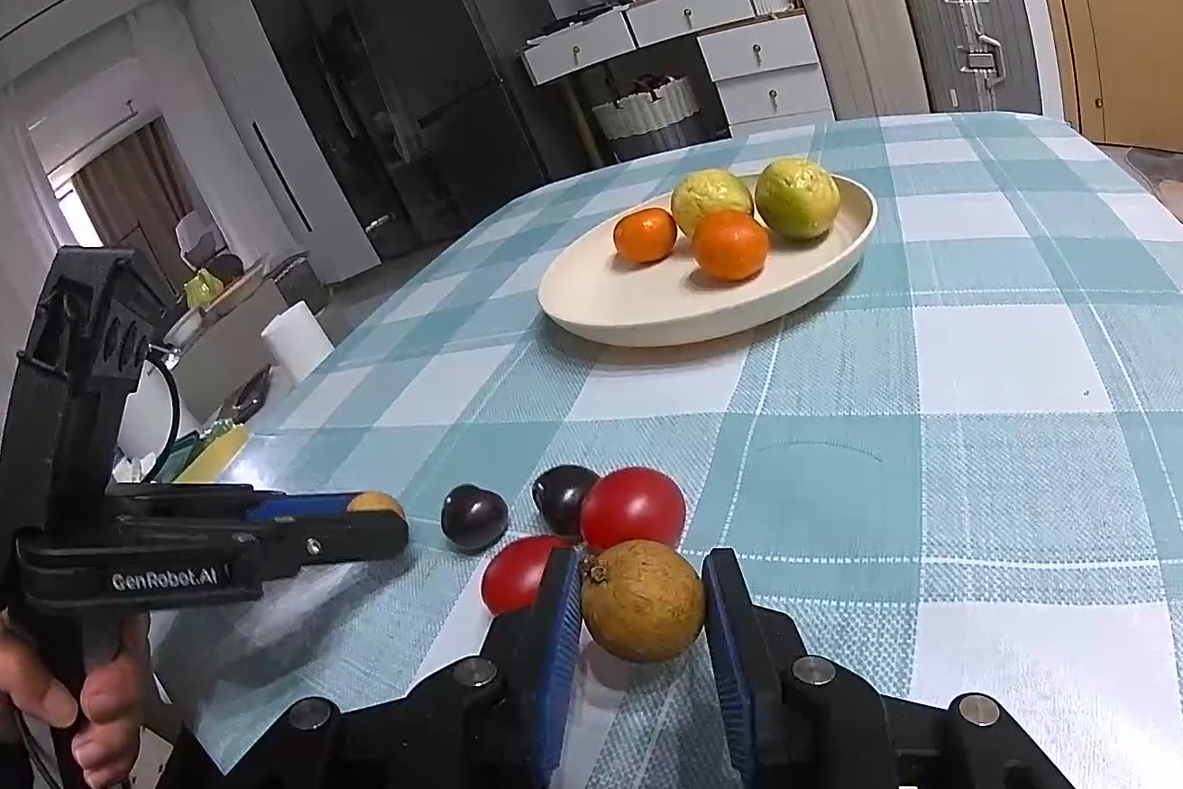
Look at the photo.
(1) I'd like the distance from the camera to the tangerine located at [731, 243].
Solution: 26.8 centimeters
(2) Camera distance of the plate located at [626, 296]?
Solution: 32.0 centimeters
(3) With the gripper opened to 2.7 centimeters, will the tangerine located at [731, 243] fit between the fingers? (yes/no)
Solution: no
